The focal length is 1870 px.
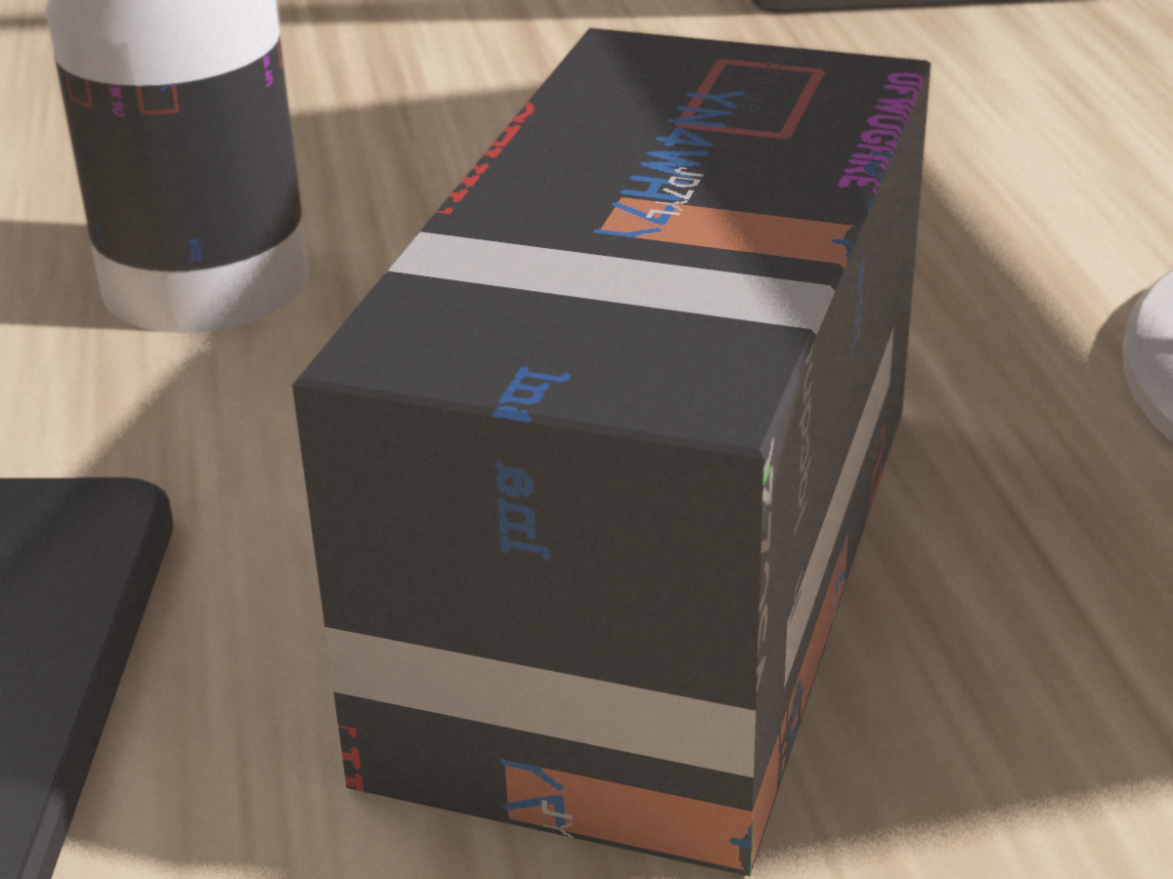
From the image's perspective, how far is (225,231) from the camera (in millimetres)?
391

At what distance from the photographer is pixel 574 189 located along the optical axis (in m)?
0.288

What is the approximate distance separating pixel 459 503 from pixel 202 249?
16.5cm

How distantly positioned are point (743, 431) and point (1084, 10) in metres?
0.357

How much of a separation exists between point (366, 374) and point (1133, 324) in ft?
0.643

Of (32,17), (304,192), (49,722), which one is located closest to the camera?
(49,722)

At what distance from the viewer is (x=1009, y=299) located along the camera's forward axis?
405 mm

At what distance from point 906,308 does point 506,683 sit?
0.412 ft

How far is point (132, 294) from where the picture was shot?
0.400m

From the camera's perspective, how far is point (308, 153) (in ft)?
1.559

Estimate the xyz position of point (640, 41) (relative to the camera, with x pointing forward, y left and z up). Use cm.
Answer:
(33.7, -1.0, 7.2)

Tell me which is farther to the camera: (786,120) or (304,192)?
(304,192)

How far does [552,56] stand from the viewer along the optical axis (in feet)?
1.719

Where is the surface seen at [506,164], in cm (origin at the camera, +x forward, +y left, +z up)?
(29.6, 1.3, 4.4)

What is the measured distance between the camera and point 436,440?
24.2 cm

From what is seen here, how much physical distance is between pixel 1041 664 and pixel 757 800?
67 mm

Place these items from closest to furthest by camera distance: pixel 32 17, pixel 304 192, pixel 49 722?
pixel 49 722
pixel 304 192
pixel 32 17

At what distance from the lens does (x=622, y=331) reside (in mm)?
252

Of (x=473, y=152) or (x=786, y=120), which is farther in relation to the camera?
(x=473, y=152)

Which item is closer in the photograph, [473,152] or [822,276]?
[822,276]

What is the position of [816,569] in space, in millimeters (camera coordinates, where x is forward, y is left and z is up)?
(286, -35, -20)

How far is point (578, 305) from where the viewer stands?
0.848 ft

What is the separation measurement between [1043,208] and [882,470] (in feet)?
0.395
